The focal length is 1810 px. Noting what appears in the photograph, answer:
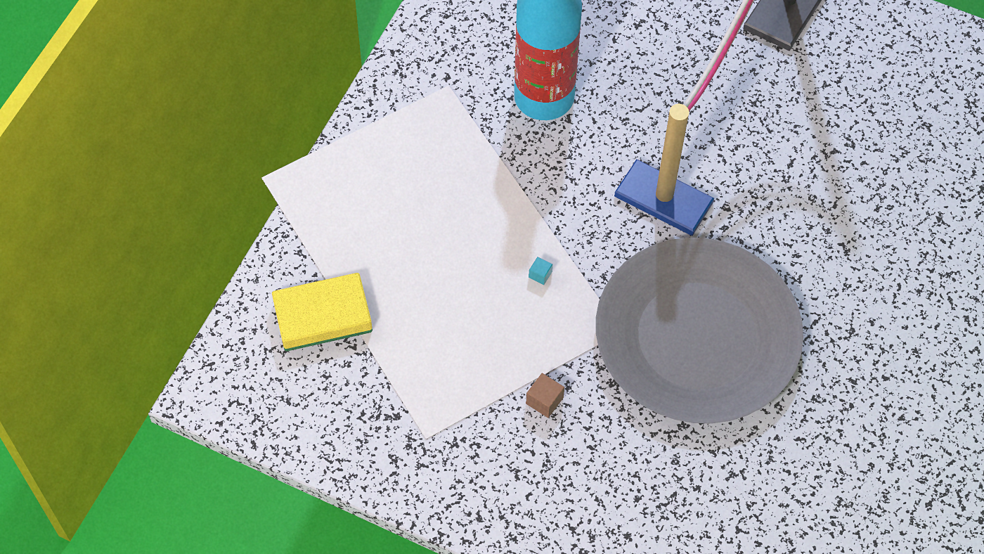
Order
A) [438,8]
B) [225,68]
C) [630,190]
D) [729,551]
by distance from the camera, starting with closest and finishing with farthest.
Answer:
[729,551] < [630,190] < [438,8] < [225,68]

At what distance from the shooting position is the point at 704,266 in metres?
2.134

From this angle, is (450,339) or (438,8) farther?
(438,8)

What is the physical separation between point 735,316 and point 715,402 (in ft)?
0.388

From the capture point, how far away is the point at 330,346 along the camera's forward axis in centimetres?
209.6

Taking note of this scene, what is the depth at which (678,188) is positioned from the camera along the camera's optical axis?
7.159 feet

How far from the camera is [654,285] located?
83.68 inches

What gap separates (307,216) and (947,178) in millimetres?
780

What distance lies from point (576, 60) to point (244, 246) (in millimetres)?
948

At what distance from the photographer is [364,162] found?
7.255ft

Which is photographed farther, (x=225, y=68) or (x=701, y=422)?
(x=225, y=68)

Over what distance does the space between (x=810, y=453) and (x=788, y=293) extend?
19.3 cm

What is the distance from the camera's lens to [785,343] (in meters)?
2.082

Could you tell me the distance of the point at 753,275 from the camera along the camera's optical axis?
6.966ft

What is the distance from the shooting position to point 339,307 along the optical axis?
82.13 inches

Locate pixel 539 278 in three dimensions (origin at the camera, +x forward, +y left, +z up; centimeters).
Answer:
(212.3, -5.6, -0.1)

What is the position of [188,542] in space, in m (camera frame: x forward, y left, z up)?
(2.738, 0.459, -0.402)
